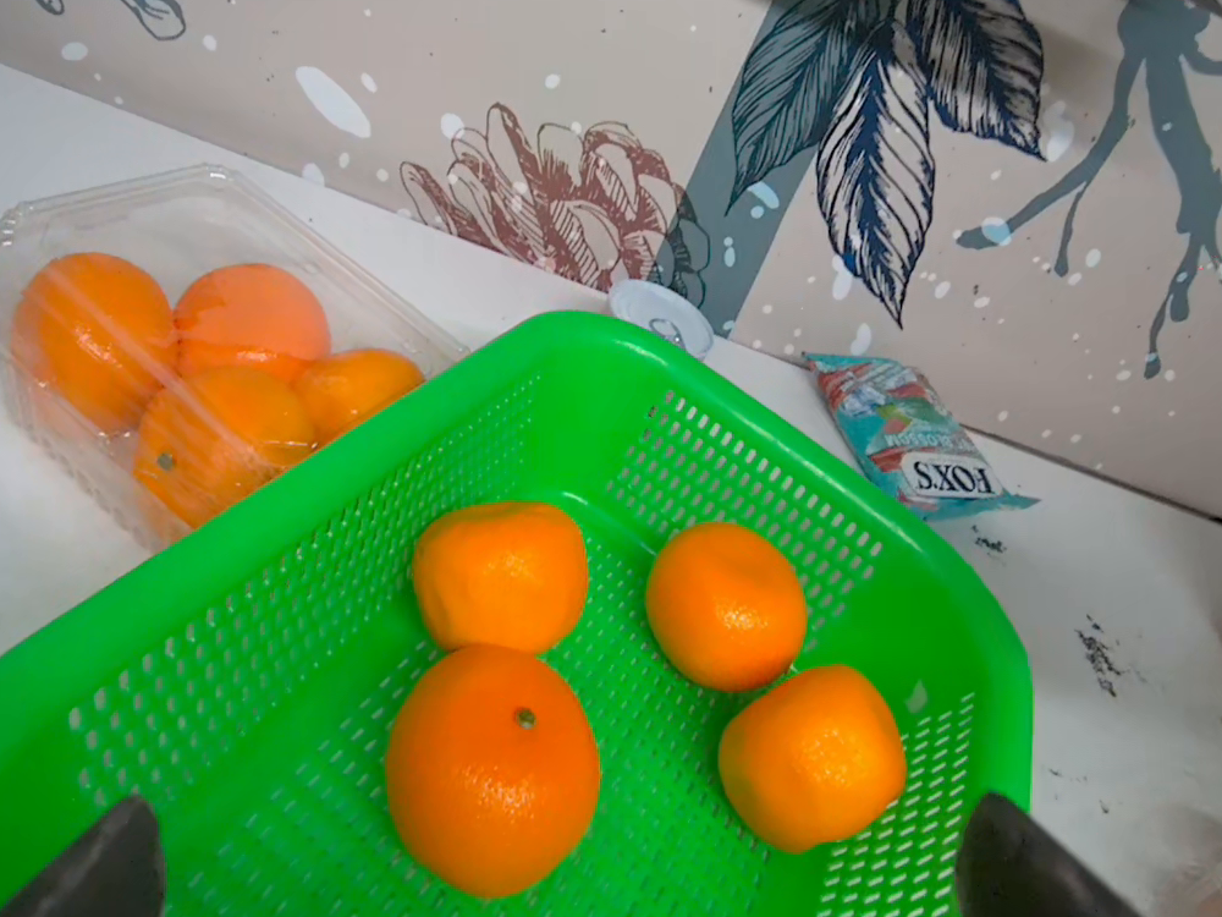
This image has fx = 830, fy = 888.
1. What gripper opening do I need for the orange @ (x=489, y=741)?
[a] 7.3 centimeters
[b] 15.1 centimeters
[a]
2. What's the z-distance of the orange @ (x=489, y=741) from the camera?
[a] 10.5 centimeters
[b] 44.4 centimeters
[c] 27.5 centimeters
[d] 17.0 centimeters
[c]
